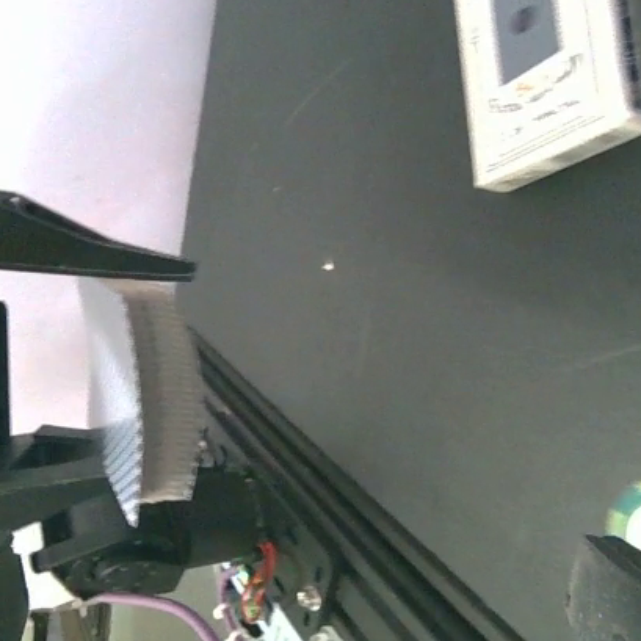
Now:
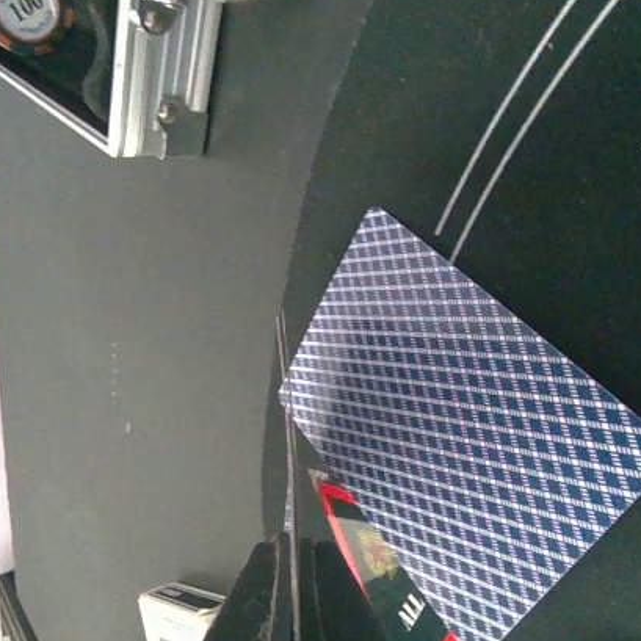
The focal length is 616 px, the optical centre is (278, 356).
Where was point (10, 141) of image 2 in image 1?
out of view
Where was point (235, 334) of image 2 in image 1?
out of view
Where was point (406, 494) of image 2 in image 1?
out of view
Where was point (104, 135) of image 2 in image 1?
out of view
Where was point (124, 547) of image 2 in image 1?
[396, 50]
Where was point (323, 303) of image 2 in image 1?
out of view
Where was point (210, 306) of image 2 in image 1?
out of view
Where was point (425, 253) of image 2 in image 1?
out of view
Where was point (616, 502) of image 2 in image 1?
out of view
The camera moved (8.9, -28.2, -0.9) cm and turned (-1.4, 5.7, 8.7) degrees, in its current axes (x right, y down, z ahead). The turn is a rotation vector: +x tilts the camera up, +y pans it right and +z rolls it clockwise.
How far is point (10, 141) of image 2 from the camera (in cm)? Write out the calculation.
Same point in image 1: out of view, so can't triangulate
Depth by eye ≈ 39.8 cm
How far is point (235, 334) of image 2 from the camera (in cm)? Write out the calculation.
Same point in image 1: out of view, so can't triangulate
Depth by eye ≈ 21.1 cm
